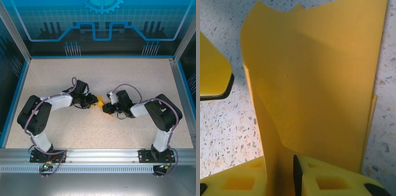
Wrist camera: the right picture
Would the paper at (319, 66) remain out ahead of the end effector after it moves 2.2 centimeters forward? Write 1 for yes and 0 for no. 1
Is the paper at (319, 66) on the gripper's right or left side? Right
